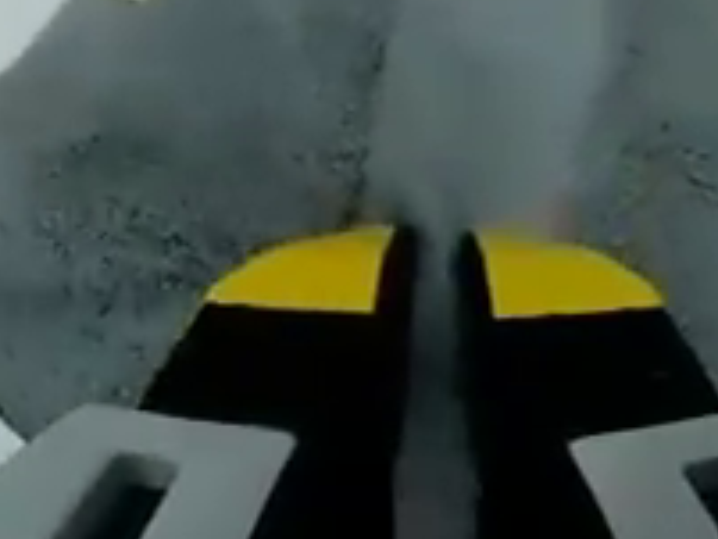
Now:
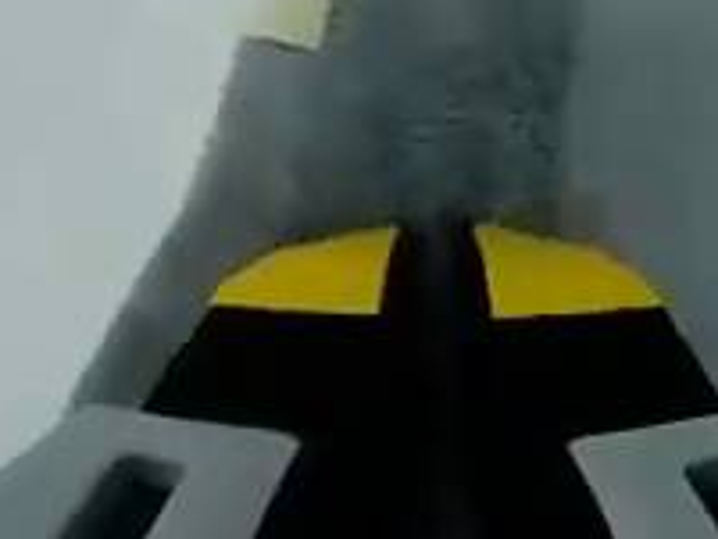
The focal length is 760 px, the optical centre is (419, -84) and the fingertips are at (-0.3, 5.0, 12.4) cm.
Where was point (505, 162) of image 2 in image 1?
[305, 130]
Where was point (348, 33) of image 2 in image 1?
out of view
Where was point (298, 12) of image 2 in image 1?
out of view
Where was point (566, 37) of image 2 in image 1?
[391, 11]
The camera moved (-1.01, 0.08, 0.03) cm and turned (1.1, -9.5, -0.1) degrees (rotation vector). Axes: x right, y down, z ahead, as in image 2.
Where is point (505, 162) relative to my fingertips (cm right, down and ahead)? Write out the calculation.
Same point in image 1: (305, 130)
Lens distortion: too large to triangulate
Depth ≈ 12.7 cm
Right of the camera ≈ 1.5 cm
Down from the camera ≈ 4.3 cm
Offset = (right, down, depth) - fingertips = (1.5, 4.3, 12.7) - (-0.3, 5.0, 12.4) = (1.8, -0.7, 0.3) cm
Between the fingers? yes
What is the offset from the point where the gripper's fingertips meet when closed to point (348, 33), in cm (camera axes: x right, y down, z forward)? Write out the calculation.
Same point in image 1: out of view, so can't triangulate
Depth ≈ 14.4 cm
Right of the camera = (x - centre x) * depth / focal length = (348 - 419) * 14.4 / 760 = -1.3 cm
Down from the camera = (y - centre y) * depth / focal length = (33 - (-84)) * 14.4 / 760 = 2.2 cm
Offset = (right, down, depth) - fingertips = (-1.3, 2.2, 14.4) - (-0.3, 5.0, 12.4) = (-1.0, -2.8, 2.0) cm
Between the fingers? no
